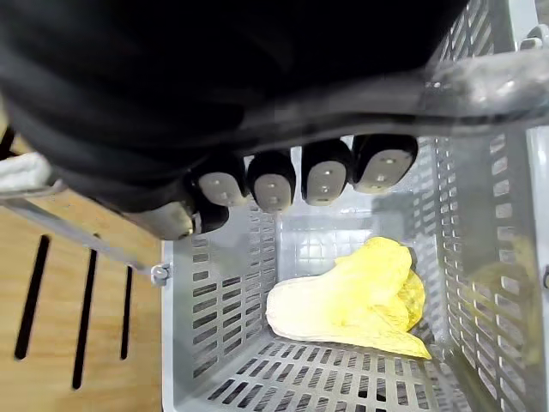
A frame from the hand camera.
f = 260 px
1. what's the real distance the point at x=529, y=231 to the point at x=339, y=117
0.108m
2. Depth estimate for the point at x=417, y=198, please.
0.304m
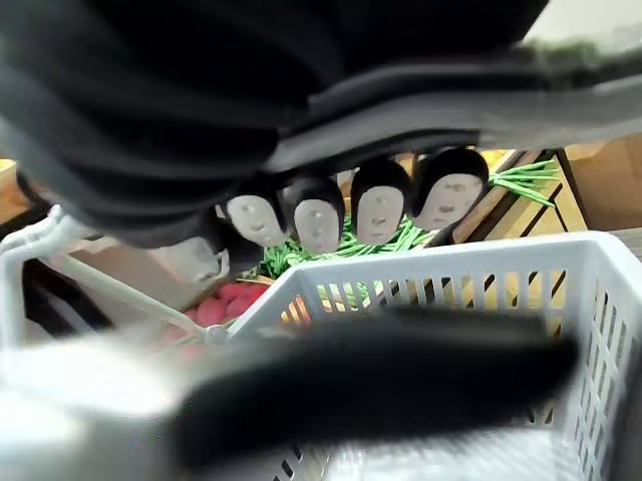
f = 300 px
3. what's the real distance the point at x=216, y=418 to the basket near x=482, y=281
0.224m
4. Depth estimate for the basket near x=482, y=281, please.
0.249m
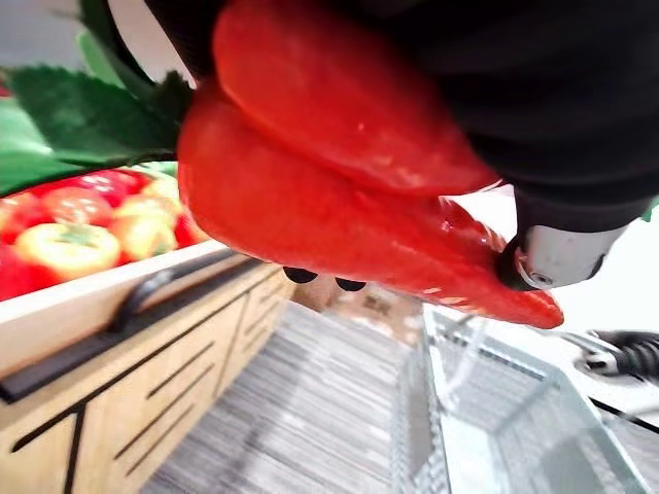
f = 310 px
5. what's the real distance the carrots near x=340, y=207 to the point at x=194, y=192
0.032m
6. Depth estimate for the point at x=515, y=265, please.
0.100m
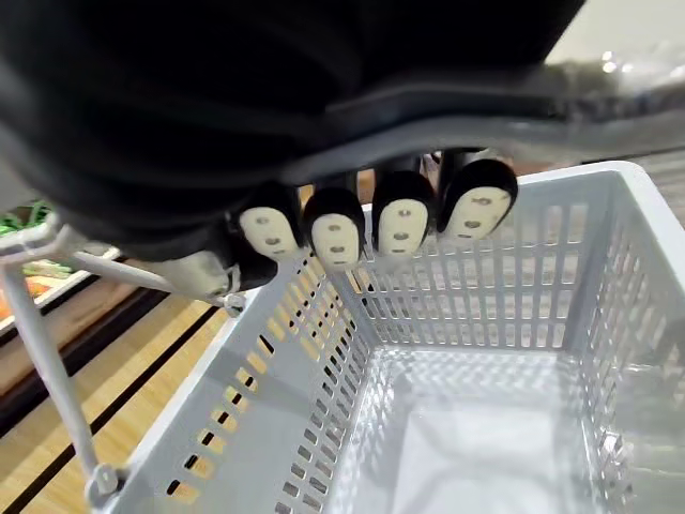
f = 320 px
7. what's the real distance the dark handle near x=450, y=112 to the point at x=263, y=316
0.211m
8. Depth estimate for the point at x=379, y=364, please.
0.377m
